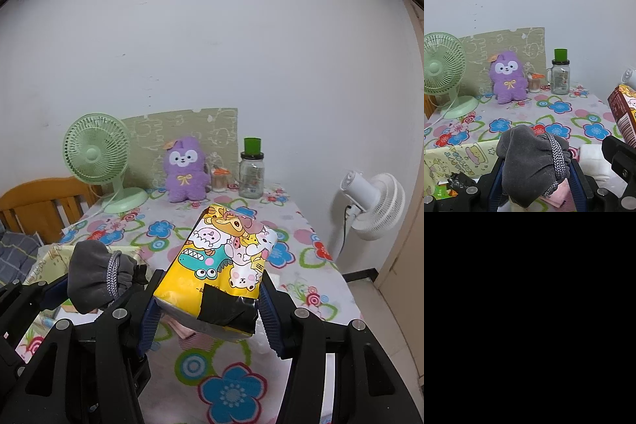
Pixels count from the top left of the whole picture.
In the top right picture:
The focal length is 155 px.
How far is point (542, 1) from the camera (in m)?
0.543
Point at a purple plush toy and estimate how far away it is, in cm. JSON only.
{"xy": [507, 80], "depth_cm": 58.4}
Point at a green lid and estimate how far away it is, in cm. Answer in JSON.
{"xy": [560, 55], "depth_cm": 56.7}
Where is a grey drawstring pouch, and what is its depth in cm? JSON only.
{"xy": [531, 159], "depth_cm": 10.0}
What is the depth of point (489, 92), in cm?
72.2
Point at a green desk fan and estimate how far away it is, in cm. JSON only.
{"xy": [437, 66], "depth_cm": 39.2}
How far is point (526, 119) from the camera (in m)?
0.503
